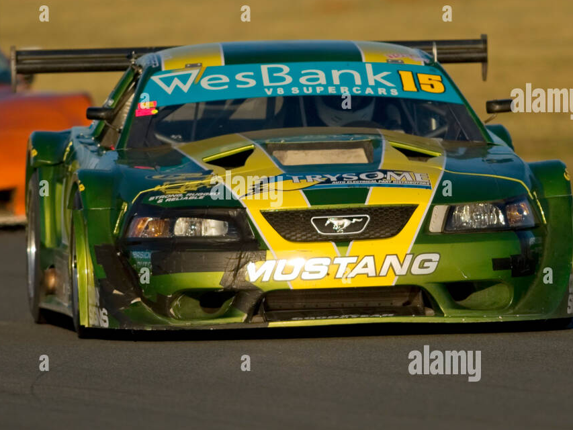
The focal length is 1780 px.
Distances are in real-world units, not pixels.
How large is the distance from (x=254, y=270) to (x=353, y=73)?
1.77 m

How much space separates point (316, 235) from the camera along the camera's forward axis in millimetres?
7055

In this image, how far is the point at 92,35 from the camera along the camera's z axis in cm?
2879

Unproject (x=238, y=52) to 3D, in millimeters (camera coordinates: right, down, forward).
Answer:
(-235, -801, 8765)

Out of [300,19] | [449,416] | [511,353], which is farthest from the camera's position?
[300,19]

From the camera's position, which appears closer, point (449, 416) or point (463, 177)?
point (449, 416)

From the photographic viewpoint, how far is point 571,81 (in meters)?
21.6

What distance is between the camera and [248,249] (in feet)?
23.1

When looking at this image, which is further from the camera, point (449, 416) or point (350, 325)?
point (350, 325)

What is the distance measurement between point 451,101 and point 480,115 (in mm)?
10505

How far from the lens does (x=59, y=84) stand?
77.8 feet

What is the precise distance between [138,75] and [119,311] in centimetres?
224

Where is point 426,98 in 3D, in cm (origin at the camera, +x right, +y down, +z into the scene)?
(66, -55, 842)

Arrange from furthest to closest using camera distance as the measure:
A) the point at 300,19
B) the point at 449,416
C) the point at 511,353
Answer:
the point at 300,19 > the point at 511,353 > the point at 449,416

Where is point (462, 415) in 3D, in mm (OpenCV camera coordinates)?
(580, 661, 5891)

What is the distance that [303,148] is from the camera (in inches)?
298

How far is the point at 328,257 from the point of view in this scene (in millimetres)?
7032

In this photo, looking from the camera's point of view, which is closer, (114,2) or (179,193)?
(179,193)

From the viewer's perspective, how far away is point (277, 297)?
709 centimetres

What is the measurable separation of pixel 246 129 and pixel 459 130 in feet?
3.28

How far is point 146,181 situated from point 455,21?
21122mm

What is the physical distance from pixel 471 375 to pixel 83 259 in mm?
1748

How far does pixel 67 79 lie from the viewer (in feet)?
81.0
